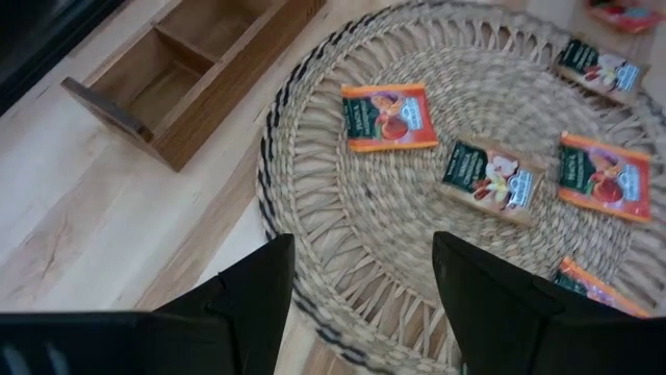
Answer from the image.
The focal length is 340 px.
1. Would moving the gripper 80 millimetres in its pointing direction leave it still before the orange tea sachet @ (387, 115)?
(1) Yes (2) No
1
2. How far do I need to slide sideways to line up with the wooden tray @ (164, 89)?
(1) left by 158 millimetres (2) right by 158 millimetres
1
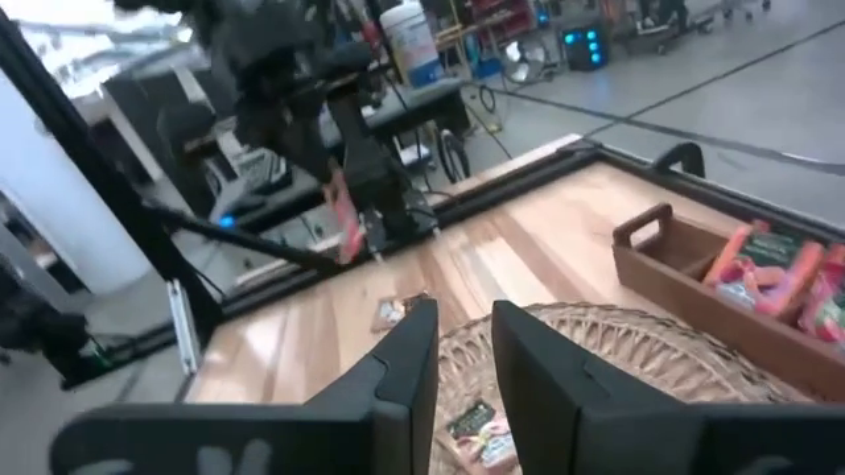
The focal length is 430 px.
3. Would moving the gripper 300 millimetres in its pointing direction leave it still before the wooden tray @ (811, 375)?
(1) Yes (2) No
2
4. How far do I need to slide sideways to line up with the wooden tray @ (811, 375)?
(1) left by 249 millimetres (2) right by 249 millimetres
2
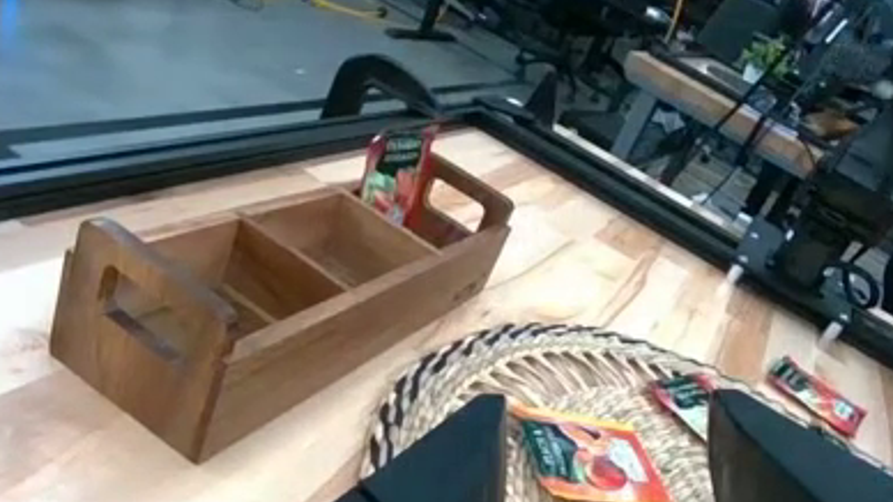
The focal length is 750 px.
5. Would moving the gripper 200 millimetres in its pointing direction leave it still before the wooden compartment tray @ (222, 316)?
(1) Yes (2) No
2
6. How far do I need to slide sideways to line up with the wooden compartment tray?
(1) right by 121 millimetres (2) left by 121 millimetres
2
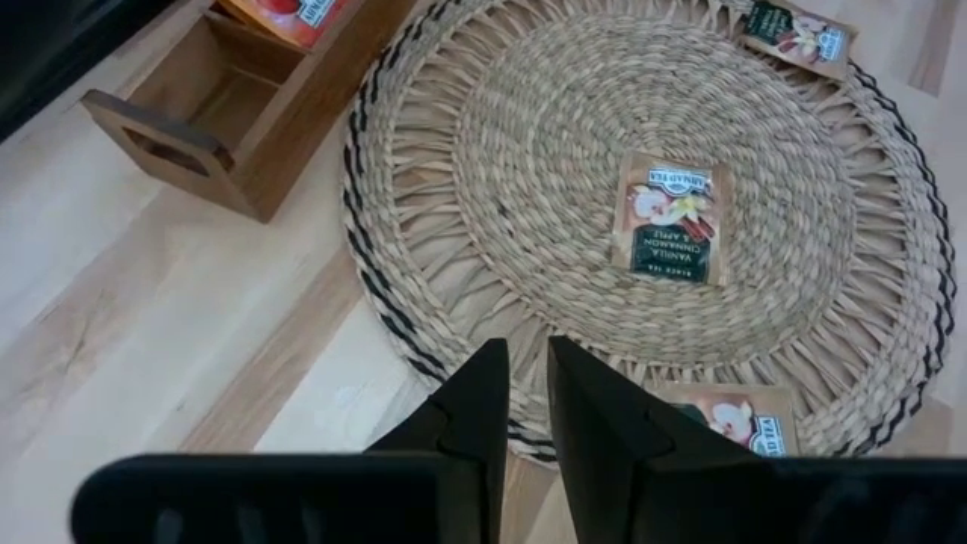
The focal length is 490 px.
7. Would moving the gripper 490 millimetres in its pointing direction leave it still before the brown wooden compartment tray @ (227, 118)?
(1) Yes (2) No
2
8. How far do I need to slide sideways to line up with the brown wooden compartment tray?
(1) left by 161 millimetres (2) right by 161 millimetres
1
